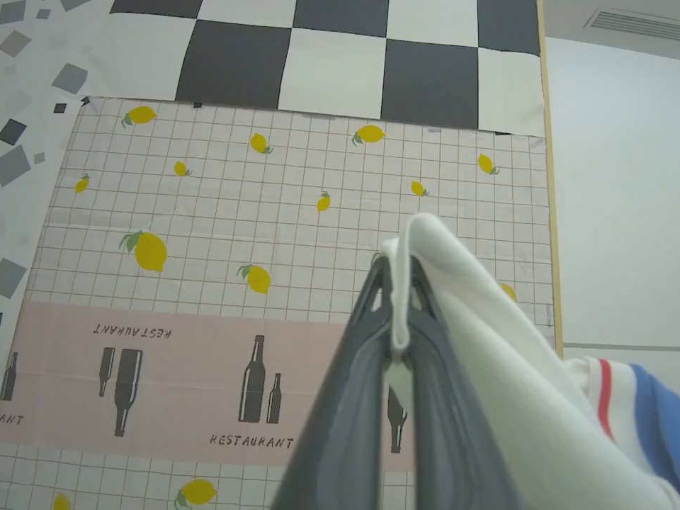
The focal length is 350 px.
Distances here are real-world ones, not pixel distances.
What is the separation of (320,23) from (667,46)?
1291 mm

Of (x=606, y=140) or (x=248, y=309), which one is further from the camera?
(x=606, y=140)

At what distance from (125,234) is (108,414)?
391 mm

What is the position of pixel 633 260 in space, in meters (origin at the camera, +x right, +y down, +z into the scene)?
(0.924, 0.019, 0.976)

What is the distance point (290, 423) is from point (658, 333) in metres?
1.096

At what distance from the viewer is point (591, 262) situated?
97.9 centimetres

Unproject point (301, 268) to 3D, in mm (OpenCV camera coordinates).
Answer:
(-88, 30, 824)

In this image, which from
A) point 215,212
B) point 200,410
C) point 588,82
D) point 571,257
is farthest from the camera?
point 588,82

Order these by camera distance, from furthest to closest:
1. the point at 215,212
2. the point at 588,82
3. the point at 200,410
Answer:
the point at 588,82, the point at 215,212, the point at 200,410

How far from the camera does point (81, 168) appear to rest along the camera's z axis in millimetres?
877

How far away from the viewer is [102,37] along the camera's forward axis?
37.28 inches

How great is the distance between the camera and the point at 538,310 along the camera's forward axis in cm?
78.6

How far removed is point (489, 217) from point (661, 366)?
0.736 meters

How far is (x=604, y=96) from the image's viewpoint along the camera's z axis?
1.075 metres

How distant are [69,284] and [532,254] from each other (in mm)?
1083

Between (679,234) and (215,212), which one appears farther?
(679,234)

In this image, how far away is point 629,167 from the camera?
1.028 meters

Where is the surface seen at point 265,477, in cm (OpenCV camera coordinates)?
(-15.3, 46.2, 74.7)

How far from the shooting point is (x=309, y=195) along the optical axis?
856 millimetres

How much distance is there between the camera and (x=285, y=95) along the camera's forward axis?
0.905 metres

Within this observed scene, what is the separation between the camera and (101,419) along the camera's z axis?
780mm

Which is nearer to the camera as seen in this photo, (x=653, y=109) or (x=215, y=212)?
(x=215, y=212)

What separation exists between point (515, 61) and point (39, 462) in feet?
4.962
